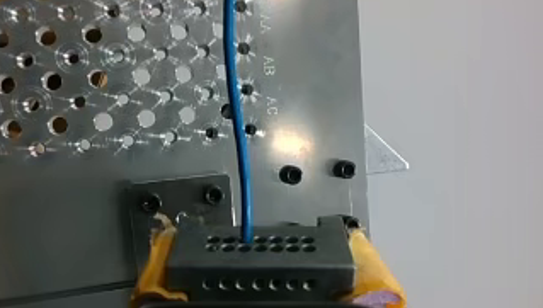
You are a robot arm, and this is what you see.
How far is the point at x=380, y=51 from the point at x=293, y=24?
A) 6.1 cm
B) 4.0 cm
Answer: A
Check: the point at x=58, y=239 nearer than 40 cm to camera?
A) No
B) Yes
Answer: B
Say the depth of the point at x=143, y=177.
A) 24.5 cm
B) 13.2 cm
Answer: A
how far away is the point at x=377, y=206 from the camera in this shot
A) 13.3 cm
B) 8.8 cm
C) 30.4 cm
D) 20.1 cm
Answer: C
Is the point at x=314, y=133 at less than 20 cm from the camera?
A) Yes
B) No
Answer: B
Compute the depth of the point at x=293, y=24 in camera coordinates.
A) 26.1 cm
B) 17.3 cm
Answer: A
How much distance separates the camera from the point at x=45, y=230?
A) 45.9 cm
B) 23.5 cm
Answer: B
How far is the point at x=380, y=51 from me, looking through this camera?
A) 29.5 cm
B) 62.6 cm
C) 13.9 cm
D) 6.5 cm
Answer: A
